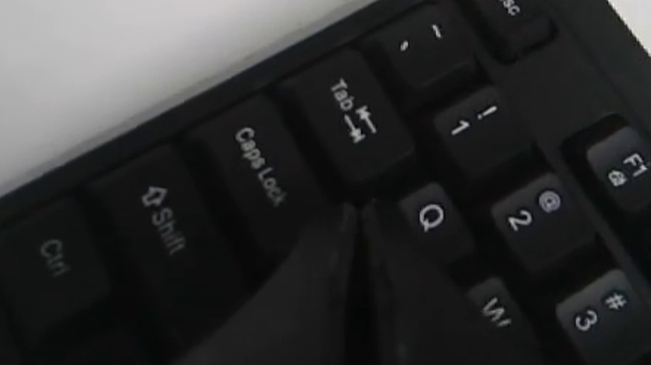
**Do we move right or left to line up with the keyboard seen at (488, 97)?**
I'm going with right.

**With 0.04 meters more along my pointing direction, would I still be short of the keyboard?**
No.

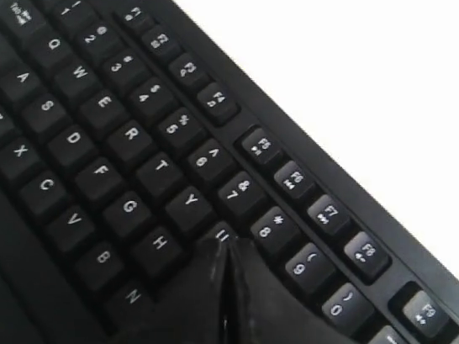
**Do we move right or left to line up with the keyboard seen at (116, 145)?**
I'm going with left.

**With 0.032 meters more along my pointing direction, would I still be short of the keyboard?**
Yes.

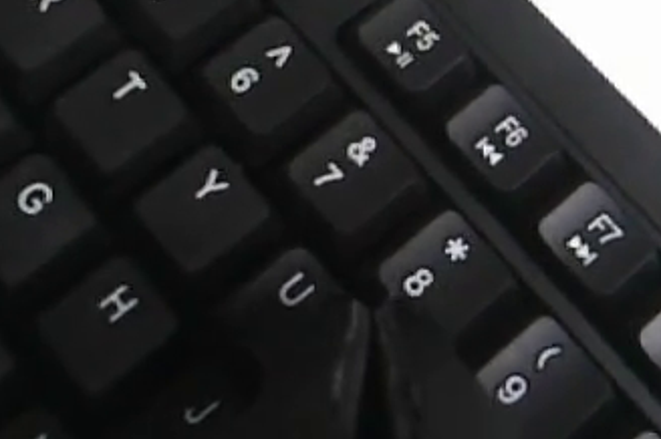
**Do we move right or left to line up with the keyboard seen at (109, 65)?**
I'm going with left.

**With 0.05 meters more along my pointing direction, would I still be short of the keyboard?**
No.

